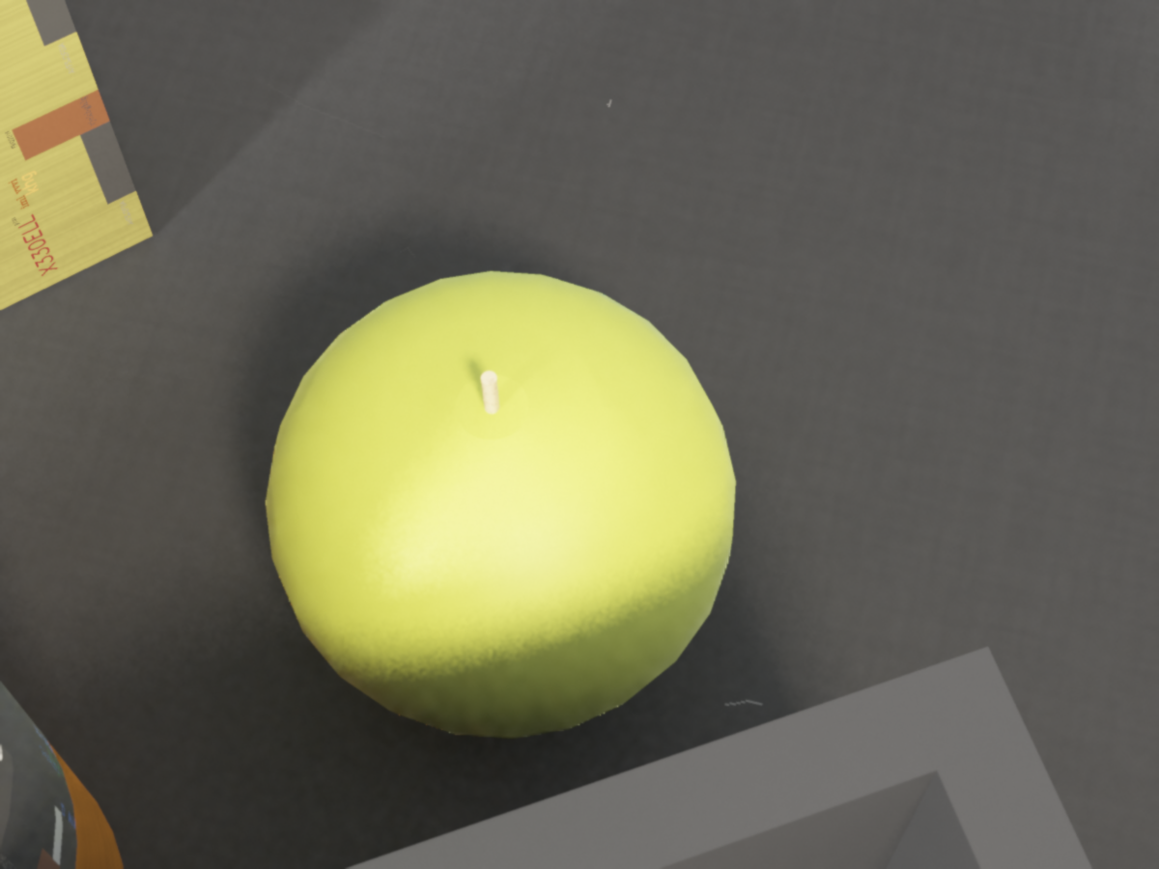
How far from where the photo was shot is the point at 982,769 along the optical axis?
0.853 feet

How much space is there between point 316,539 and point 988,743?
0.409 feet

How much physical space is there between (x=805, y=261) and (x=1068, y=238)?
0.057m

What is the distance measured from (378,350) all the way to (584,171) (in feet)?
0.377

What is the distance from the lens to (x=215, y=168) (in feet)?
1.458

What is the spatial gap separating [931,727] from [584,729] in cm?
13.4

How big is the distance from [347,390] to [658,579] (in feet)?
0.200

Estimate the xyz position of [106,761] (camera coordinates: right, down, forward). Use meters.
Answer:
(-0.090, 0.062, 0.386)

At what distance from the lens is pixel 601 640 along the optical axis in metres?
0.335

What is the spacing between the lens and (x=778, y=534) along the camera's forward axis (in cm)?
40.5

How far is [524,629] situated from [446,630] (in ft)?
0.042

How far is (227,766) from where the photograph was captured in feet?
1.263

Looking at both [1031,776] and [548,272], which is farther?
[548,272]

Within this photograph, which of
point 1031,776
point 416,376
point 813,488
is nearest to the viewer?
point 1031,776

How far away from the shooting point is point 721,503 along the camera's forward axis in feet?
1.146

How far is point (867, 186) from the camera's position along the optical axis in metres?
0.441

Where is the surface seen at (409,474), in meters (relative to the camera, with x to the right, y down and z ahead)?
(-0.027, 0.007, 0.329)

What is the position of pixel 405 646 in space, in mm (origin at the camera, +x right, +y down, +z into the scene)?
(-29, 35, 334)

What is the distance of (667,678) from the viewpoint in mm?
392

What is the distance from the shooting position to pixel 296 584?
0.346 metres

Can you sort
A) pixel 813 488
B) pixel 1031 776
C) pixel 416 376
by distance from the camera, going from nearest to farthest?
pixel 1031 776 → pixel 416 376 → pixel 813 488

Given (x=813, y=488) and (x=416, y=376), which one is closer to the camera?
(x=416, y=376)
